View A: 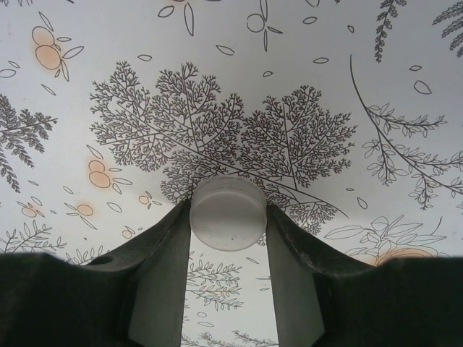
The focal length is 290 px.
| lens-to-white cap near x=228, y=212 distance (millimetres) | 136 |
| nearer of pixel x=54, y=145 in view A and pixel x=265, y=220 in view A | pixel x=265, y=220 in view A |
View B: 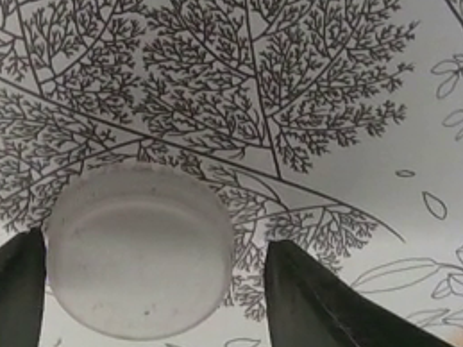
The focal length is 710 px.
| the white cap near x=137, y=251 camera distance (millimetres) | 137 |
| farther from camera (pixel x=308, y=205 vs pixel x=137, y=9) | pixel x=308, y=205 |
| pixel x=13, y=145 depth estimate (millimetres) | 141 |
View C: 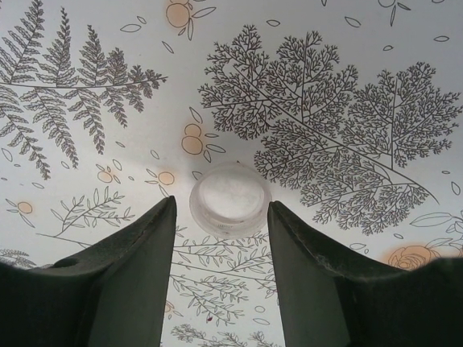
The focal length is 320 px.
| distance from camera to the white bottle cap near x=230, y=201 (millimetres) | 172 |
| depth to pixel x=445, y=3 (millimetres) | 127 |
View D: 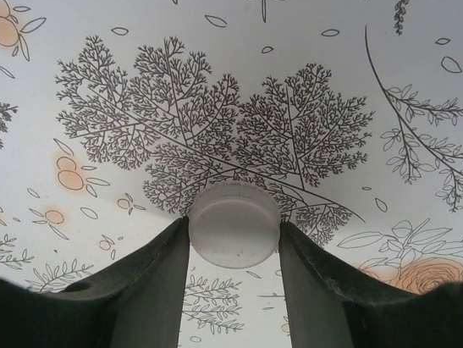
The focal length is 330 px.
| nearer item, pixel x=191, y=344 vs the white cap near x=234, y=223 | white cap near x=234, y=223 |
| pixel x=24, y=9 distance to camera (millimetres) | 114 |
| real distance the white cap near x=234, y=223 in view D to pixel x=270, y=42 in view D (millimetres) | 69 |
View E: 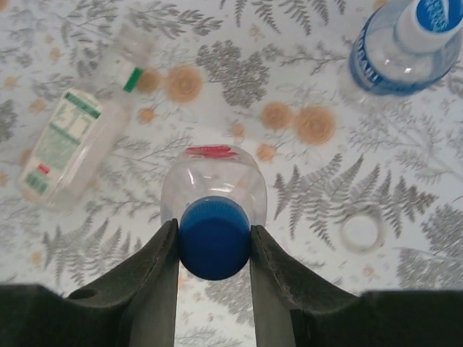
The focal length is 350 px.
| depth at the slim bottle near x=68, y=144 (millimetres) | 339 |
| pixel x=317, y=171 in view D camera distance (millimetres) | 137 |
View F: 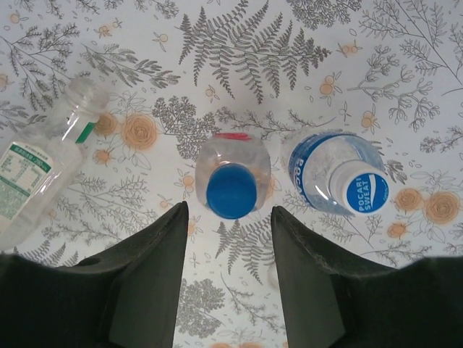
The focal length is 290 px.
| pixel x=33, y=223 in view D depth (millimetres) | 159 |
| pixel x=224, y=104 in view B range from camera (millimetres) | 140 |
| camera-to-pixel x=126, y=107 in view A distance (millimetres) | 127 |
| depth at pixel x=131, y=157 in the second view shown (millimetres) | 145 |
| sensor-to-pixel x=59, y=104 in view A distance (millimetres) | 128 |
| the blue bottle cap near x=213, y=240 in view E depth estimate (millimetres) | 118 |
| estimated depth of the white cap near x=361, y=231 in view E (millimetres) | 357 |
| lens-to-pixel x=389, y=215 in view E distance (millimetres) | 353 |
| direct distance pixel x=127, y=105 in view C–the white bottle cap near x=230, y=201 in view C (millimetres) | 72 |
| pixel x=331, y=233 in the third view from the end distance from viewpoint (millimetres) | 151 |
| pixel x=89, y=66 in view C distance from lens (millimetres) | 145 |
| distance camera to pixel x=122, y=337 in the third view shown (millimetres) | 75 |
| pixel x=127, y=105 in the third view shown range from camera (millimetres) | 153 |
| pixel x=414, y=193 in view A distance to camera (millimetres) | 140 |
